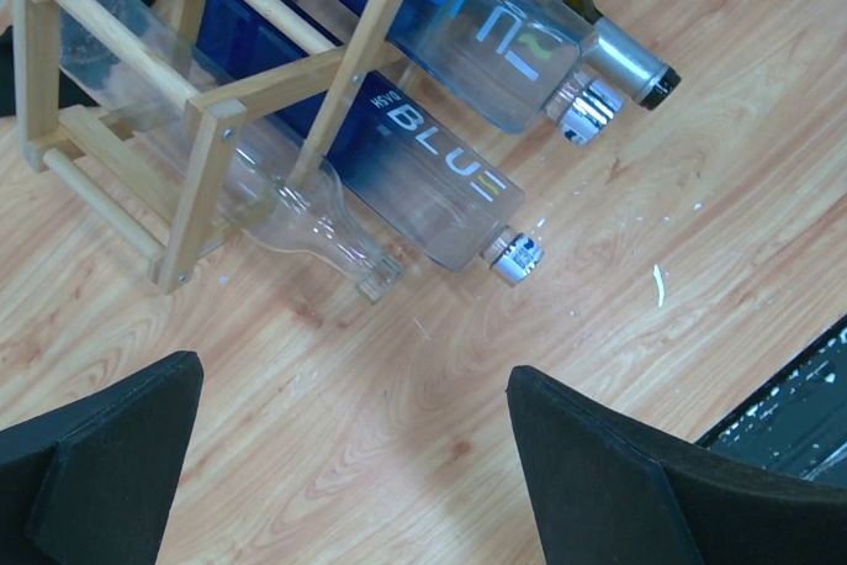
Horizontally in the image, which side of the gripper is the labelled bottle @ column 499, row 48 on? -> right
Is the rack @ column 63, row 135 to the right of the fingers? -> no
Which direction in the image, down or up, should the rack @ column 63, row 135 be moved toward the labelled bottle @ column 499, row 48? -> up
